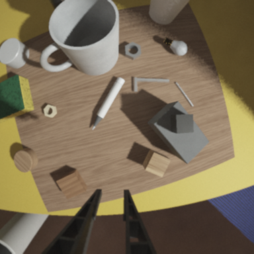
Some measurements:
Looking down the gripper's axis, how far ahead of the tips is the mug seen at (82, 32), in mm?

Roughly 121 millimetres.

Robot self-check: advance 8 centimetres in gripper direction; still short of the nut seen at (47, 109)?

Yes.

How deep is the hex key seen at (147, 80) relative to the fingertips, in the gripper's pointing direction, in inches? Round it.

Roughly 6 inches.

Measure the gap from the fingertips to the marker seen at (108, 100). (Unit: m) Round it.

Roughly 0.16 metres.

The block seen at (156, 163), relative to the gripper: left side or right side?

Right.

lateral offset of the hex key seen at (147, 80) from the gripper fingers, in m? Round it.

0.05 metres to the right.

